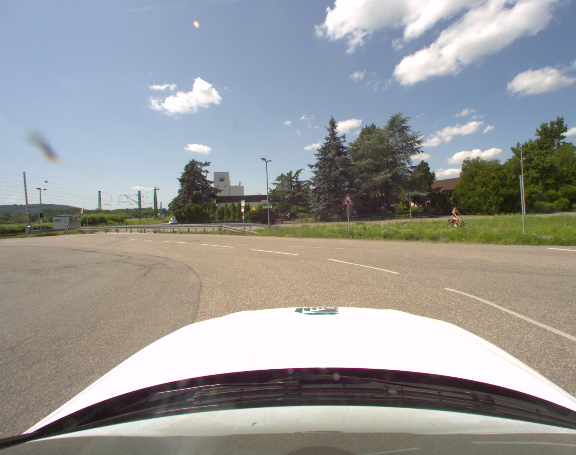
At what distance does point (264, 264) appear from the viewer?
8.30 meters

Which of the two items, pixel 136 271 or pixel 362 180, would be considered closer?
pixel 136 271

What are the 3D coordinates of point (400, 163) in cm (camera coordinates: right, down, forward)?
(1691, -949, 3786)

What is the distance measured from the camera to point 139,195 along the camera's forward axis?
7532cm

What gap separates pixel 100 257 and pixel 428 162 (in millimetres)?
51250

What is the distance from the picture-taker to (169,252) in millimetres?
12400

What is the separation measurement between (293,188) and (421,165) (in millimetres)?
27559

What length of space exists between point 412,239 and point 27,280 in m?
15.1

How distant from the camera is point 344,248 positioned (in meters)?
11.8

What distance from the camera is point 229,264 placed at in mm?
8484

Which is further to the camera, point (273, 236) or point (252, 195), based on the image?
point (252, 195)

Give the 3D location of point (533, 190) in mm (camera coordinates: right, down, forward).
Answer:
(37200, -5454, 36537)

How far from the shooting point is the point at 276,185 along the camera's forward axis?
59675mm

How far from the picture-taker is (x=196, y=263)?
29.5 ft

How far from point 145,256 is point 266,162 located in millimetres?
13135

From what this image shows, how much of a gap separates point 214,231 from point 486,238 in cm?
2064

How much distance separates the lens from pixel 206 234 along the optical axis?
76.6 feet

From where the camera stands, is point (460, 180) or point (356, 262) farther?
point (460, 180)

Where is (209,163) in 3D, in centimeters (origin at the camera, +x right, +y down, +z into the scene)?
(-1243, -1033, 4350)

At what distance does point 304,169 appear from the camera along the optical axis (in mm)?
58577

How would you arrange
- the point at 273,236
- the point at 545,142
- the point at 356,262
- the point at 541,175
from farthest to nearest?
the point at 545,142 > the point at 541,175 > the point at 273,236 > the point at 356,262

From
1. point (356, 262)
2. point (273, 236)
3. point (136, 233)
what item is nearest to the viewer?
point (356, 262)

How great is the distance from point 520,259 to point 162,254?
12984 millimetres
